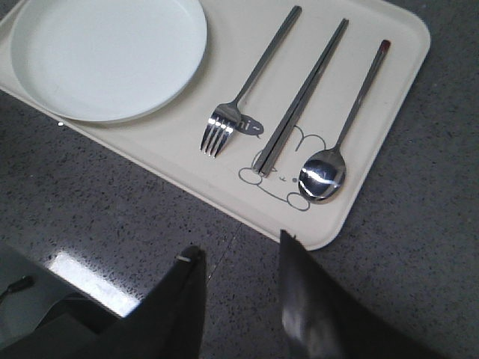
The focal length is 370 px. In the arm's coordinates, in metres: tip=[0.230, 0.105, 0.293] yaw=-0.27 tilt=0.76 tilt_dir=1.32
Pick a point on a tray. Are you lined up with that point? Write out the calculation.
Tray: pixel (160, 141)
Spot straight below the gripper: (251, 303)
Offset right in the image ≈ -0.077 m
Offset up in the image ≈ 0.139 m
Image right, in the arm's axes = (cos(yaw), sin(yaw)) = (cos(-0.27), sin(-0.27)) = (0.964, -0.267)
Image up, in the arm's axes = (-sin(yaw), cos(yaw)) = (0.267, 0.964)
Move = offset right · image right + offset up · image up = -0.077 · (0.964, -0.267) + 0.139 · (0.267, 0.964) = (-0.037, 0.155) m
Target = tip + move = (0.230, 0.105) + (-0.037, 0.155) = (0.193, 0.260) m
Length of the move = √((-0.037)² + 0.155²) = 0.159 m
Lined up (within 0.02 m)? 0.159 ≥ 0.02, so no
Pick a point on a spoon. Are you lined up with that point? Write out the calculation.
Spoon: pixel (323, 172)
Spot straight below the gripper: (251, 303)
Offset right in the image ≈ 0.064 m
Offset up in the image ≈ 0.102 m
Image right, in the arm's axes = (cos(yaw), sin(yaw)) = (cos(-0.27), sin(-0.27)) = (0.964, -0.267)
Image up, in the arm's axes = (-sin(yaw), cos(yaw)) = (0.267, 0.964)
Move = offset right · image right + offset up · image up = 0.064 · (0.964, -0.267) + 0.102 · (0.267, 0.964) = (0.089, 0.081) m
Target = tip + move = (0.230, 0.105) + (0.089, 0.081) = (0.319, 0.186) m
Length of the move = √(0.089² + 0.081²) = 0.120 m
Lined up (within 0.02 m)? 0.120 ≥ 0.02, so no
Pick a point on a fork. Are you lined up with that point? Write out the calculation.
Fork: pixel (225, 119)
Spot straight below the gripper: (251, 303)
Offset right in the image ≈ -0.017 m
Offset up in the image ≈ 0.153 m
Image right, in the arm's axes = (cos(yaw), sin(yaw)) = (cos(-0.27), sin(-0.27)) = (0.964, -0.267)
Image up, in the arm's axes = (-sin(yaw), cos(yaw)) = (0.267, 0.964)
Move = offset right · image right + offset up · image up = -0.017 · (0.964, -0.267) + 0.153 · (0.267, 0.964) = (0.024, 0.152) m
Target = tip + move = (0.230, 0.105) + (0.024, 0.152) = (0.254, 0.257) m
Length of the move = √(0.024² + 0.152²) = 0.154 m
Lined up (within 0.02 m)? 0.154 ≥ 0.02, so no
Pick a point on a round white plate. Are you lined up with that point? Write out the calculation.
Round white plate: pixel (93, 60)
Spot straight below the gripper: (251, 303)
Offset right in the image ≈ -0.146 m
Offset up in the image ≈ 0.226 m
Image right, in the arm's axes = (cos(yaw), sin(yaw)) = (cos(-0.27), sin(-0.27)) = (0.964, -0.267)
Image up, in the arm's axes = (-sin(yaw), cos(yaw)) = (0.267, 0.964)
Move = offset right · image right + offset up · image up = -0.146 · (0.964, -0.267) + 0.226 · (0.267, 0.964) = (-0.080, 0.257) m
Target = tip + move = (0.230, 0.105) + (-0.080, 0.257) = (0.150, 0.362) m
Length of the move = √((-0.080)² + 0.257²) = 0.269 m
Lined up (within 0.02 m)? 0.269 ≥ 0.02, so no
